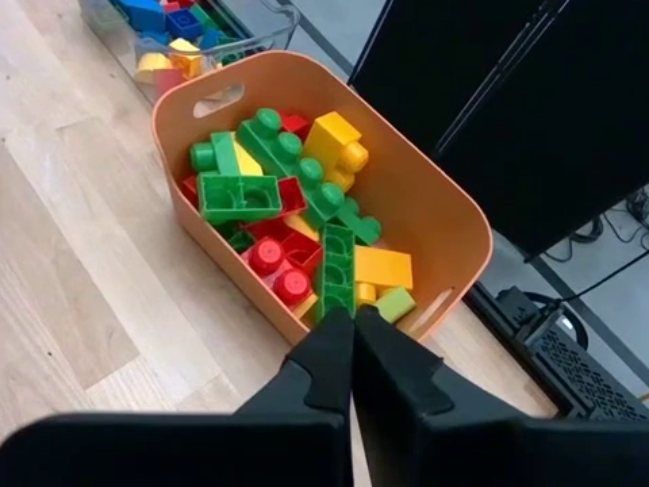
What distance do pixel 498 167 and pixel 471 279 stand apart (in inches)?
50.91

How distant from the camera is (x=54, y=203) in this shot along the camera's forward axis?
1.302 ft

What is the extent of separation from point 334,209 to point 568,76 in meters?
1.129

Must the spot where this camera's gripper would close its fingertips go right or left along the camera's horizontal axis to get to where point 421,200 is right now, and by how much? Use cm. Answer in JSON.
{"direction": "right", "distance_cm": 8.4}

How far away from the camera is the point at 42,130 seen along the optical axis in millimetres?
429

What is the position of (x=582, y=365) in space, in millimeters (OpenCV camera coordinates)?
(480, 228, 822)

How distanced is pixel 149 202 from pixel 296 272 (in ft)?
0.586

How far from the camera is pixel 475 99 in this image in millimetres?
1411

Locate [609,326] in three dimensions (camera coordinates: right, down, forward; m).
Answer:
(1.093, 0.320, 1.698)

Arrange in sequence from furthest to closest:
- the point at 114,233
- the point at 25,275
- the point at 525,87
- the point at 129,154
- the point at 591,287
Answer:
the point at 591,287 → the point at 525,87 → the point at 129,154 → the point at 114,233 → the point at 25,275

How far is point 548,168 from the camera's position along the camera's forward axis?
1.426m

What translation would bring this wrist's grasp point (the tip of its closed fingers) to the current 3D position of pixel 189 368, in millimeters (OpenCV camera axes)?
(-120, 86, 253)

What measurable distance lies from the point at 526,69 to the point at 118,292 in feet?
4.223

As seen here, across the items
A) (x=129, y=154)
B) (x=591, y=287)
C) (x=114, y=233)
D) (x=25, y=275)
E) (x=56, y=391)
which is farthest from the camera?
(x=591, y=287)

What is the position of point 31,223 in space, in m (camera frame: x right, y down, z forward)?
(-0.263, -0.018, 0.380)

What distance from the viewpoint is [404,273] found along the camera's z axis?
435 mm

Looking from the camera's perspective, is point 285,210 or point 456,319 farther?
point 456,319

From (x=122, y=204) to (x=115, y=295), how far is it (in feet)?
0.312

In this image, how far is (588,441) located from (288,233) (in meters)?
0.370

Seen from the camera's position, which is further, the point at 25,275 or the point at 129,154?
the point at 129,154

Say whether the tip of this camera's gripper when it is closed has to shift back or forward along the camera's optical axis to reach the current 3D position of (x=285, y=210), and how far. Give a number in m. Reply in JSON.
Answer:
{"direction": "forward", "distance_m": 0.284}

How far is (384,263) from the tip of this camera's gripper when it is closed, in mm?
326

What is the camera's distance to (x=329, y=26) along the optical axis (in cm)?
211.1

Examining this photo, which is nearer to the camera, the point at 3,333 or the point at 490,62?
the point at 3,333

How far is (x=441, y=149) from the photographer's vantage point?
1.588 m

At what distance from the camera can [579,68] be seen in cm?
119.4

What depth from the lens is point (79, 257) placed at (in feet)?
1.246
